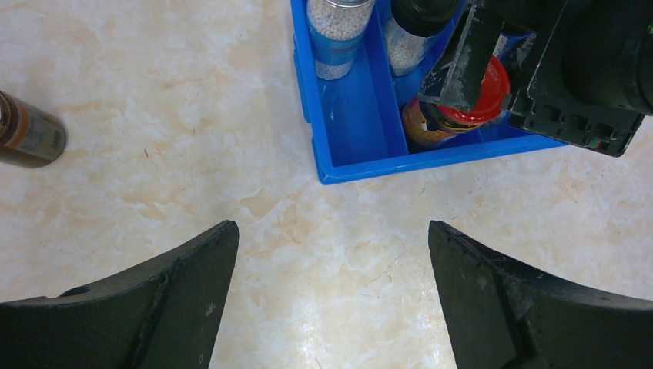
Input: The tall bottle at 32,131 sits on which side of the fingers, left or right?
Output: left
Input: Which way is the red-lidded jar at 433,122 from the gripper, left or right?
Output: right
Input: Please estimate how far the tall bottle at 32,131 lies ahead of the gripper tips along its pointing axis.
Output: 151 millimeters
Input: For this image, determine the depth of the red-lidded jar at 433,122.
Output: 300 millimeters
